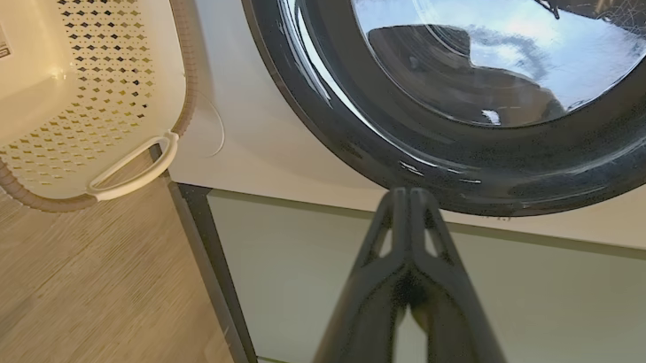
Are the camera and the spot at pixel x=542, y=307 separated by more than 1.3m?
no
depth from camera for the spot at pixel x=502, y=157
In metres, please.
0.426m
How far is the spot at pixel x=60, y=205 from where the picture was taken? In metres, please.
0.384m
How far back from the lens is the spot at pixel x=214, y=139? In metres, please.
0.602m
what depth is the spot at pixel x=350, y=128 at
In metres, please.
0.459m
